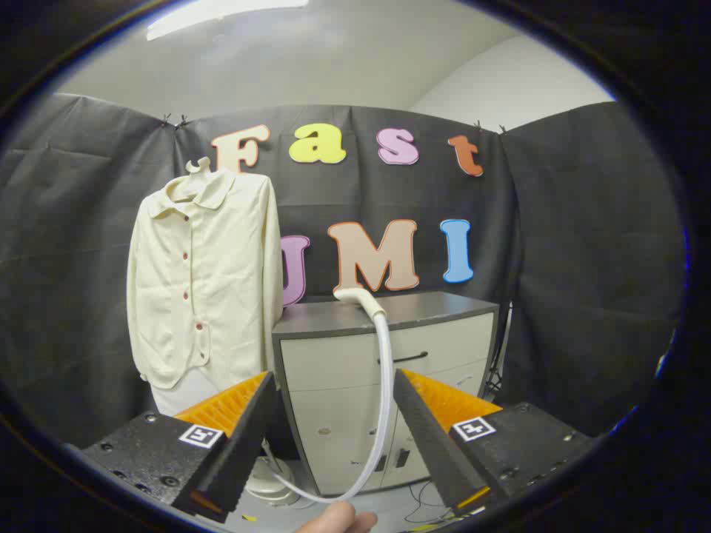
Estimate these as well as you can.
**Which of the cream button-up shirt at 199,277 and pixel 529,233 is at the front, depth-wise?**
the cream button-up shirt at 199,277

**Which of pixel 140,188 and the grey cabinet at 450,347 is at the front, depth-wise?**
the grey cabinet at 450,347

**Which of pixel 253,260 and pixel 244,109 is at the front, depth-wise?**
pixel 253,260

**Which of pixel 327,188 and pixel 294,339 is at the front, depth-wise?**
pixel 294,339

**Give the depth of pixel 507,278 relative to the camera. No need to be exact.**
107 centimeters

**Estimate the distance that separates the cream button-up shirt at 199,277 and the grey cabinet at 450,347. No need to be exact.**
60 centimeters

